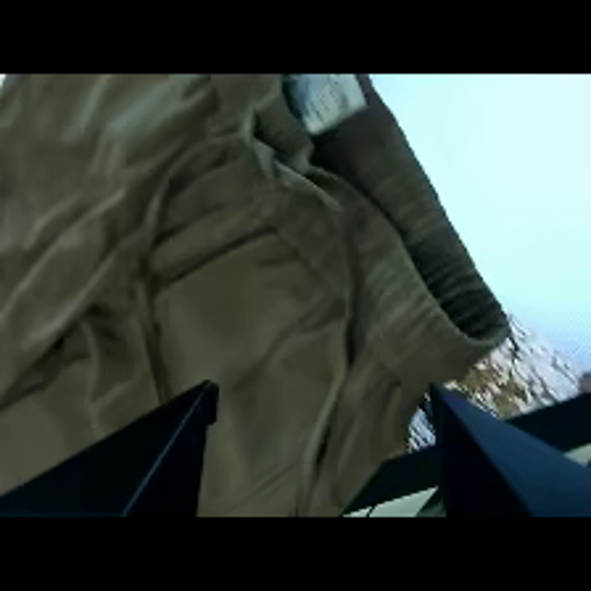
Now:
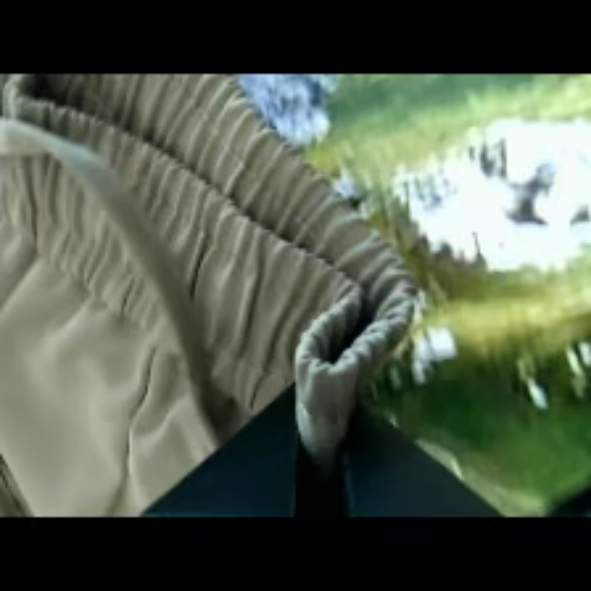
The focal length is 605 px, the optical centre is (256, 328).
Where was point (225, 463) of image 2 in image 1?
on the gripper
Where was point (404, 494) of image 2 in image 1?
on the gripper
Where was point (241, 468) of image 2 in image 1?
on the gripper
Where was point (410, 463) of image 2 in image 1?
on the gripper
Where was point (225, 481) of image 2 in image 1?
on the gripper
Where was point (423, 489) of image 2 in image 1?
on the gripper
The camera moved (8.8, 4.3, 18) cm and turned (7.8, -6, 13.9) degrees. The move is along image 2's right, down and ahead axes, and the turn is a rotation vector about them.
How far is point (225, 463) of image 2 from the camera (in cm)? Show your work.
Same point in image 1: it moves with the camera, so can't triangulate
Estimated depth: about 11.5 cm
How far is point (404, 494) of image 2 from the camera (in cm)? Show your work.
Same point in image 1: it moves with the camera, so can't triangulate
Estimated depth: about 10.5 cm
